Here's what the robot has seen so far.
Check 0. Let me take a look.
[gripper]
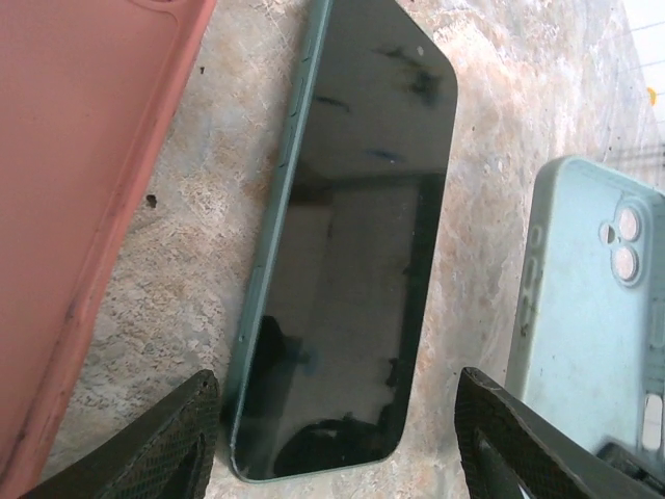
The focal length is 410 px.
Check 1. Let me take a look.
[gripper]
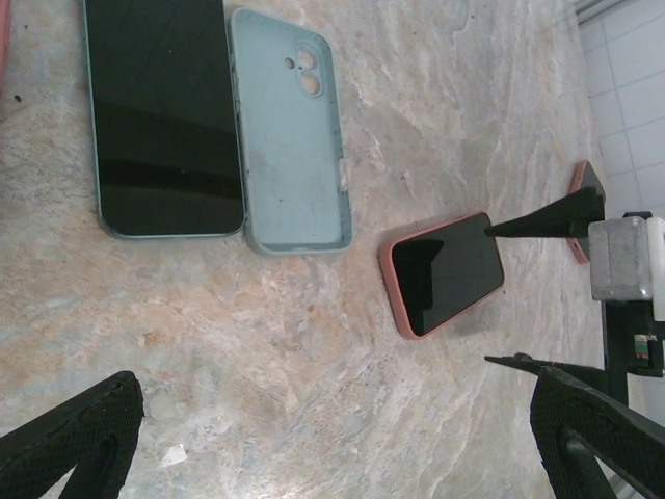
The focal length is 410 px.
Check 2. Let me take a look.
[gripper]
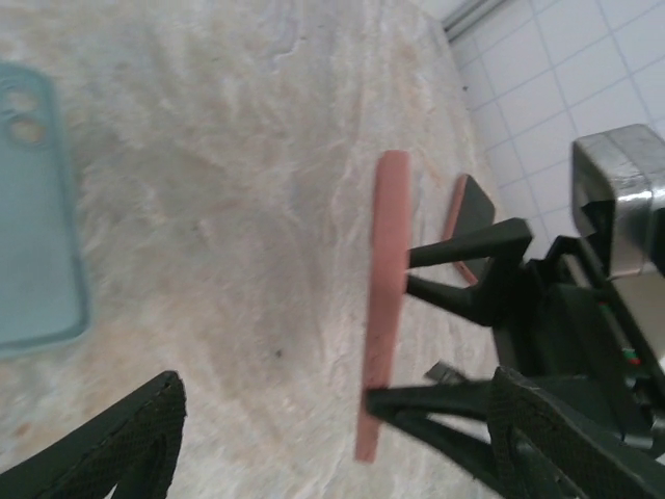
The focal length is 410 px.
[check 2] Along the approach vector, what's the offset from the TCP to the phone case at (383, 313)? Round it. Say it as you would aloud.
Three centimetres
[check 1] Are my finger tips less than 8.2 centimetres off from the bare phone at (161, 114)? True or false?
False
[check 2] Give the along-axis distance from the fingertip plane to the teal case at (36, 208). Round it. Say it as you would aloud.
Twelve centimetres
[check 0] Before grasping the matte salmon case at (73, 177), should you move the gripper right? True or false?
False
